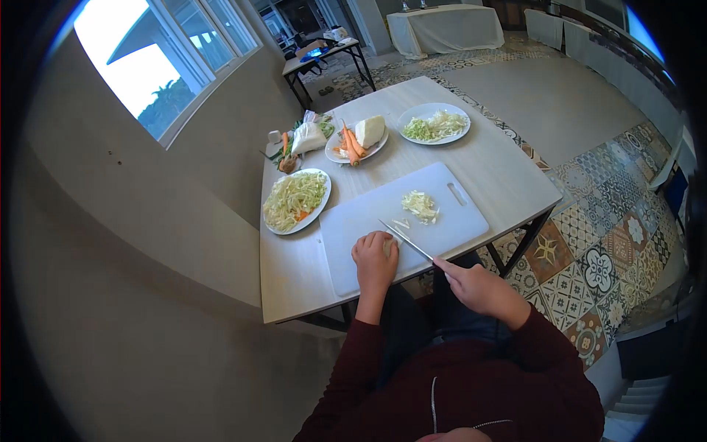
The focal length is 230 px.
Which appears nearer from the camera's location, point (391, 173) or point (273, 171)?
point (391, 173)

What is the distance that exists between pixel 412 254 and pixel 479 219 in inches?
6.50

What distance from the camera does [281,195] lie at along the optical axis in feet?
1.90

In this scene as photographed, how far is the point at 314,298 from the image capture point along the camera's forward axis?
1.547 ft

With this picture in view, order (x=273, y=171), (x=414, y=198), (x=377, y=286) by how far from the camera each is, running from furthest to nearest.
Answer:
(x=273, y=171), (x=414, y=198), (x=377, y=286)

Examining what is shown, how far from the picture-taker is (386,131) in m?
0.64

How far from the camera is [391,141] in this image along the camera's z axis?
2.148 ft

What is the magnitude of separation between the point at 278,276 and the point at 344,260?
18.3cm

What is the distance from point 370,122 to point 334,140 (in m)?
0.16

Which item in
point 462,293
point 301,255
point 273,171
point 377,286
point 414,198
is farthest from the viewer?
point 273,171

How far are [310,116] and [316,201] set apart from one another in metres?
0.40

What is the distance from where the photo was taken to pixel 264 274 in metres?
0.56

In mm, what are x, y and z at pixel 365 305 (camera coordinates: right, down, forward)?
(15, 147, 409)

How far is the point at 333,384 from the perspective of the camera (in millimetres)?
358

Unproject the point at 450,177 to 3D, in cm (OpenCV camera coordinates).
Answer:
(22.7, -12.1, 50.8)

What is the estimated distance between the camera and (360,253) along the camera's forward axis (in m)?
0.45

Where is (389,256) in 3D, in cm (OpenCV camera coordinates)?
(6.3, 5.8, 43.4)

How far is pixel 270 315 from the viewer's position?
48.7 cm

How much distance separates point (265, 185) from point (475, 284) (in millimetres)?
732

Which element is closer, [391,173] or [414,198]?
[414,198]

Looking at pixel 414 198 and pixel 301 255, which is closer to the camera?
pixel 414 198

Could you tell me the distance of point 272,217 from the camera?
23.57 inches

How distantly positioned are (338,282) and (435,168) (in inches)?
14.27
